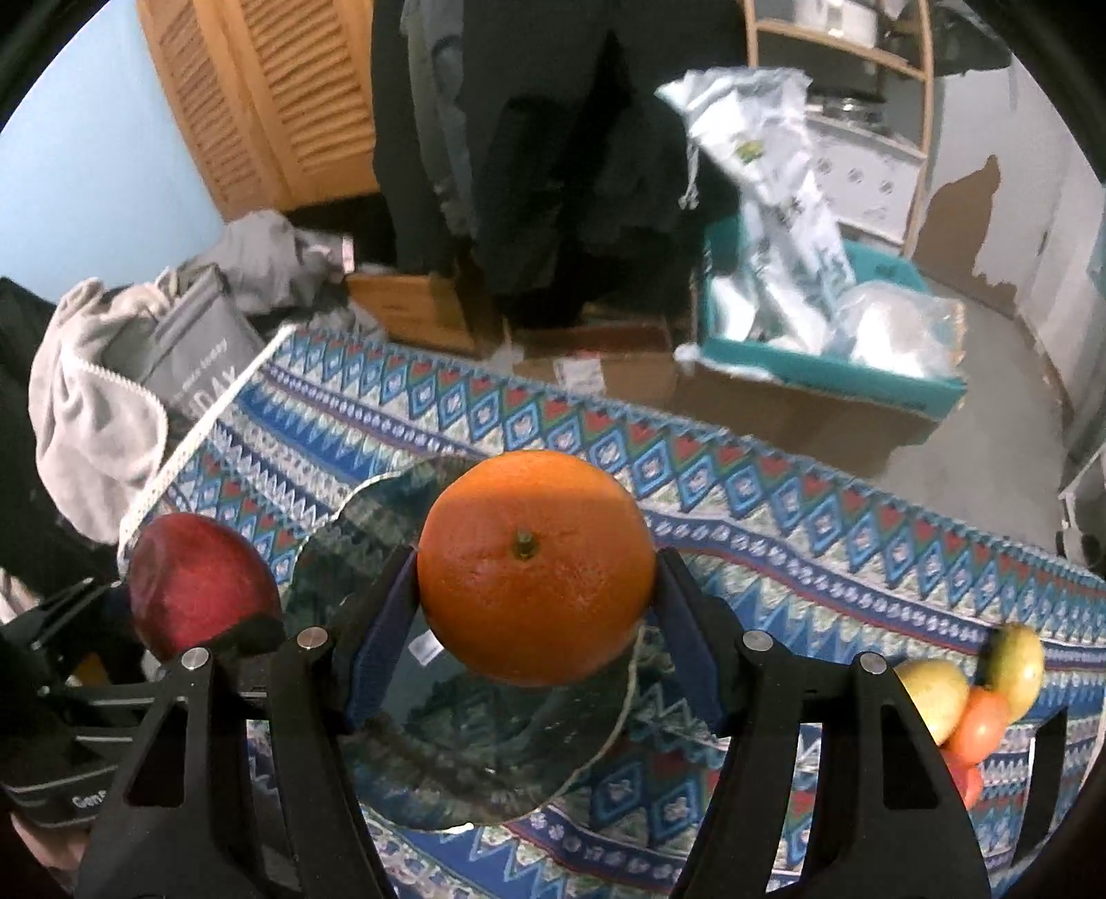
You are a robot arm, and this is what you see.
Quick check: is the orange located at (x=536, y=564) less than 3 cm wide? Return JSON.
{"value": false}
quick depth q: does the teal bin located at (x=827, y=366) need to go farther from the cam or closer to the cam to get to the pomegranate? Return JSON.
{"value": "closer"}
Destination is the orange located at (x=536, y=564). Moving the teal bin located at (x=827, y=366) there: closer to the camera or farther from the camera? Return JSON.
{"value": "closer"}
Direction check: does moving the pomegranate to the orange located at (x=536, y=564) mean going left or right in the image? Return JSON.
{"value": "right"}
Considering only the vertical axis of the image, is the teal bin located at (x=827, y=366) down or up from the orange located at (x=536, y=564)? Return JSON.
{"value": "up"}
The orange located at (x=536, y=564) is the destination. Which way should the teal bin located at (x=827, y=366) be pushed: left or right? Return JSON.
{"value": "left"}
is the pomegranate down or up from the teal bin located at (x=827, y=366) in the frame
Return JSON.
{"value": "down"}
